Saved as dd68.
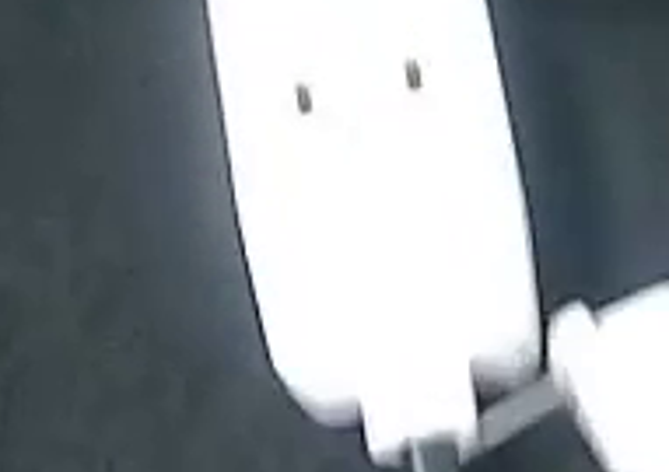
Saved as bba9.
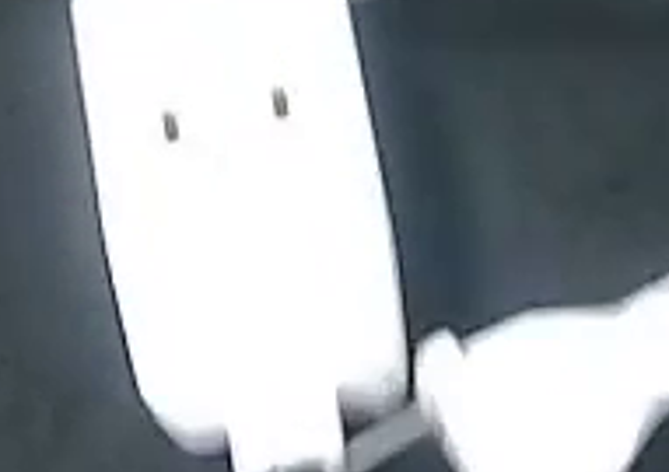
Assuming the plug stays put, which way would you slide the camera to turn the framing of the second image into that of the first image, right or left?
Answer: left
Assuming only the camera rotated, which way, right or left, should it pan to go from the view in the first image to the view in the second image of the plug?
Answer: right
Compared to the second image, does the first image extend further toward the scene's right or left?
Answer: left
